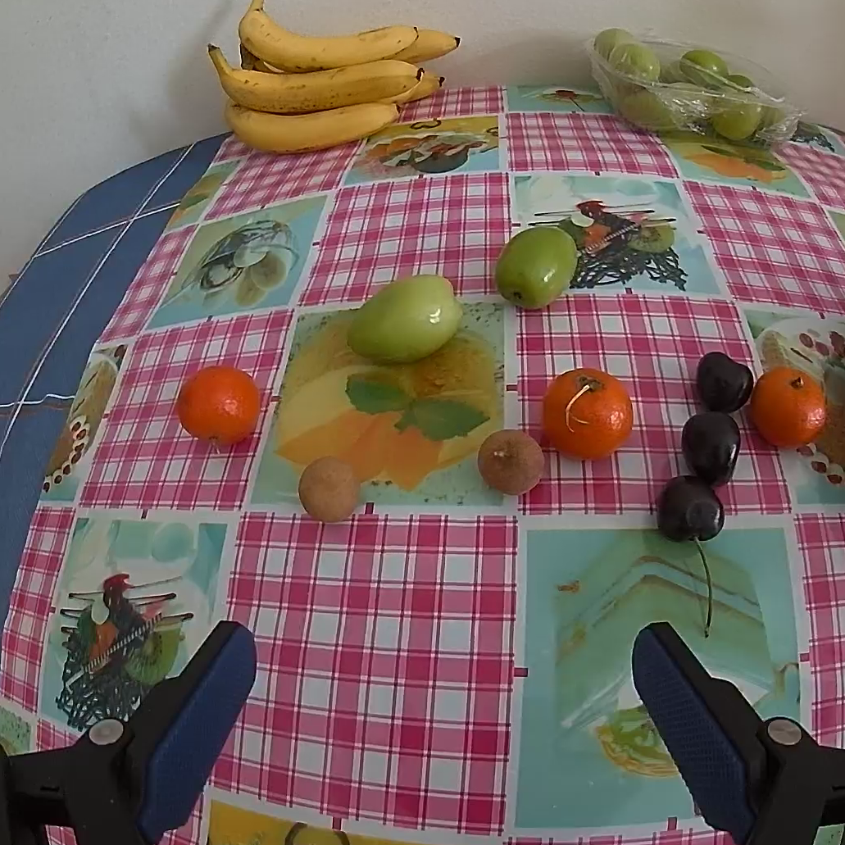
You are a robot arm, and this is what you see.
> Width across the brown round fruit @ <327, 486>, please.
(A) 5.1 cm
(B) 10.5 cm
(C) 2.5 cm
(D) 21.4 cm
(C) 2.5 cm
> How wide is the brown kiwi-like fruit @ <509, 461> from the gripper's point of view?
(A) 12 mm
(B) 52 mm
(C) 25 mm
(C) 25 mm
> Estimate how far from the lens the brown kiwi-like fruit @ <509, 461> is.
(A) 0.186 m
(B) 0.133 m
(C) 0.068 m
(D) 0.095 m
(A) 0.186 m
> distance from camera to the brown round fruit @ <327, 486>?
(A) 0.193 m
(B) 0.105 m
(A) 0.193 m
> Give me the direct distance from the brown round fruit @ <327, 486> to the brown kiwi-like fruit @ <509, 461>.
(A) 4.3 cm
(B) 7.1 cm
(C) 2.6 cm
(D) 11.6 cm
(B) 7.1 cm
